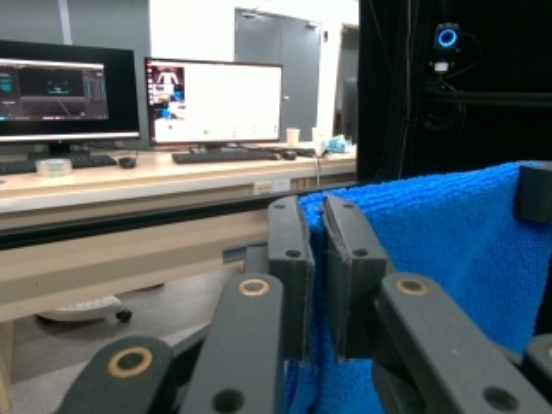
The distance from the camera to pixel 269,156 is 1.6 m.
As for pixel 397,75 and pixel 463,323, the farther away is pixel 397,75.
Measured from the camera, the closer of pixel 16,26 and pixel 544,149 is pixel 544,149.
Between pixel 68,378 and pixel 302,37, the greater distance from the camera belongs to pixel 302,37.
